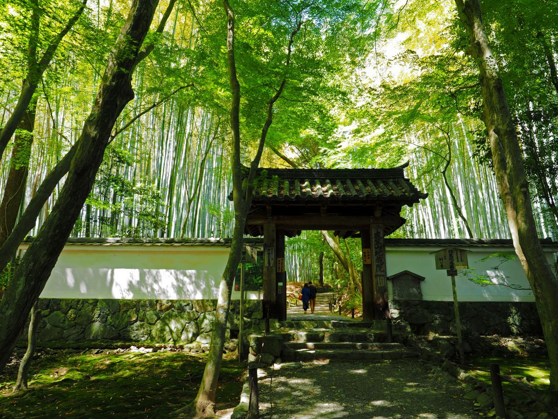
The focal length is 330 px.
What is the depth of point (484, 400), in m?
3.674
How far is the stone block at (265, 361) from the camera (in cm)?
533.2
